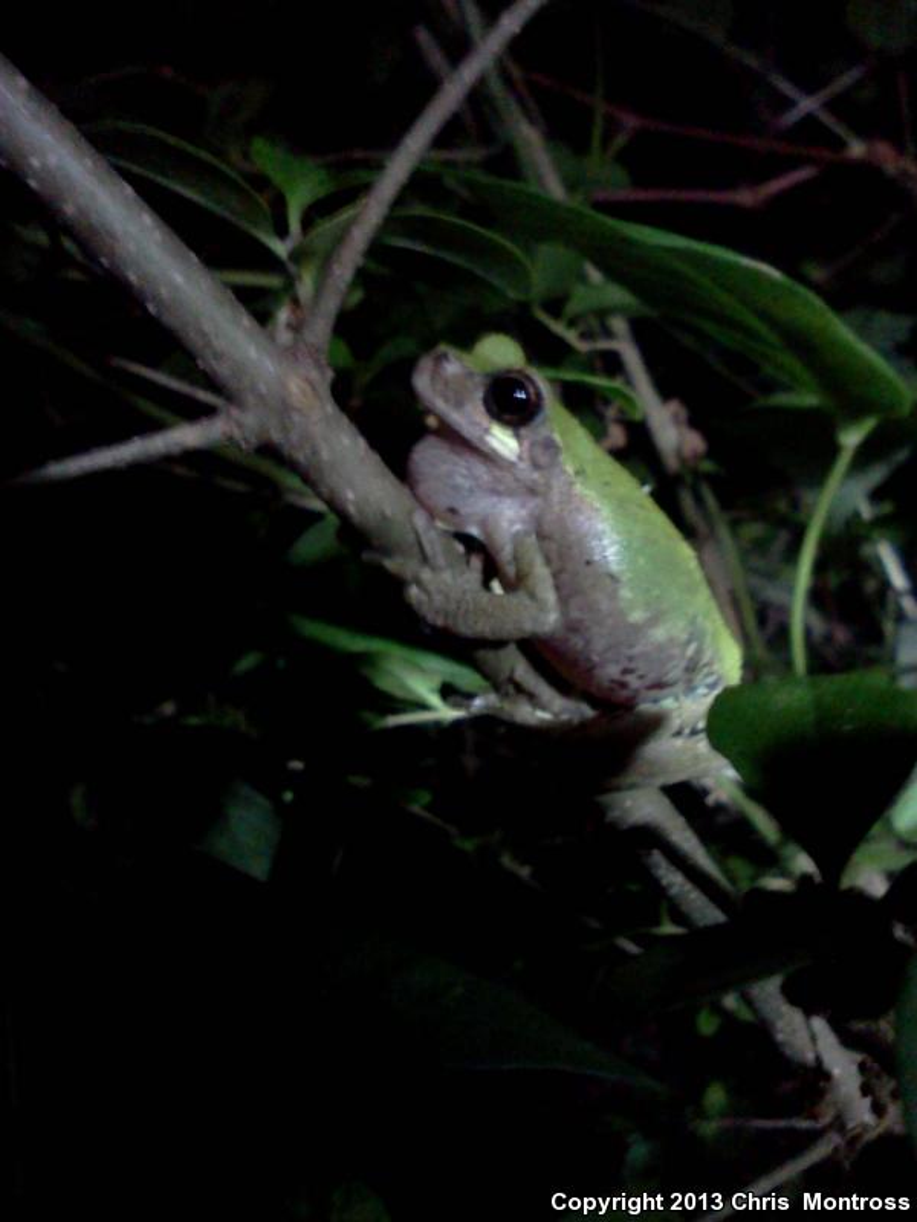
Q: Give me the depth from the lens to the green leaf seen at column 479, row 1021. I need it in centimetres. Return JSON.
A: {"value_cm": 9.7}
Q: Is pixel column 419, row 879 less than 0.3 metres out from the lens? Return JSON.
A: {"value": true}
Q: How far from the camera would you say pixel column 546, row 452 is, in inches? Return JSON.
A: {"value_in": 4.9}
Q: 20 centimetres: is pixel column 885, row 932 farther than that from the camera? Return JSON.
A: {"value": false}
